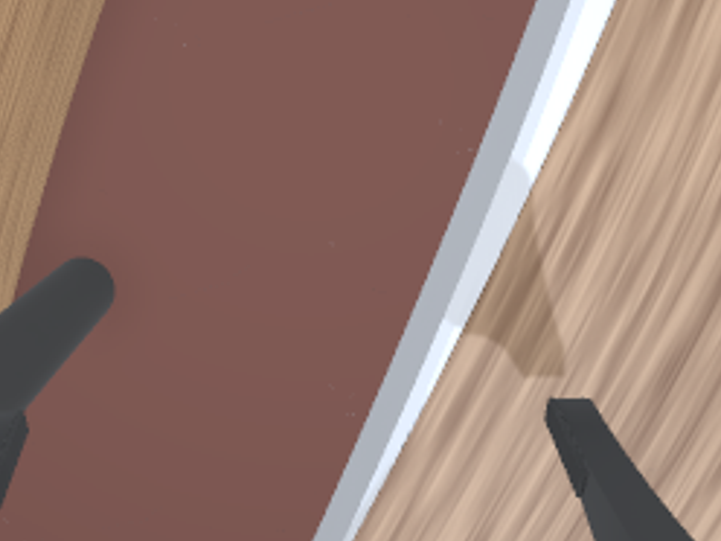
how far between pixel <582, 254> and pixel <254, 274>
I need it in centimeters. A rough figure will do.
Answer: 98 centimeters
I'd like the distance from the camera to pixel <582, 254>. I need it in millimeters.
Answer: 144 millimeters
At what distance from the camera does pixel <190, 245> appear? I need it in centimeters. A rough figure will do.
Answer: 109 centimeters
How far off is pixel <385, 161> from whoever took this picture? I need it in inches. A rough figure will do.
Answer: 43 inches
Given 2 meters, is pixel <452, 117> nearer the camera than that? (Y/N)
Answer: Y
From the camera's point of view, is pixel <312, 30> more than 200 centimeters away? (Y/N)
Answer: N
